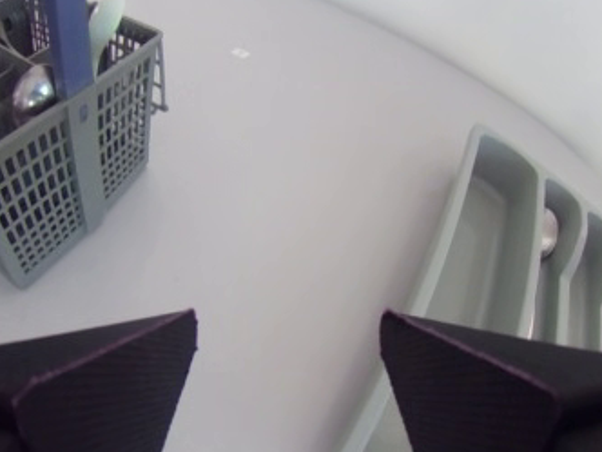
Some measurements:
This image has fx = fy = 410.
* **est. distance the organizer @ (x=483, y=253) to the basket @ (x=20, y=108) (millimeters):** 374
* **point (x=563, y=160) / point (x=407, y=122) distance (millimeters):** 298
* **real distance point (x=287, y=240) to point (x=312, y=287) (millimeters):** 41
* **point (x=169, y=55) z-depth (millimeters):** 405
* **the basket @ (x=20, y=108)/the organizer @ (x=483, y=253) closer to camera:** basket
* **more remote of point (x=312, y=287) and point (x=407, y=122):** point (x=407, y=122)
* **which farther point (x=563, y=160) or point (x=287, y=240):** point (x=563, y=160)
* **point (x=19, y=97) vs point (x=316, y=115) closest:** point (x=19, y=97)
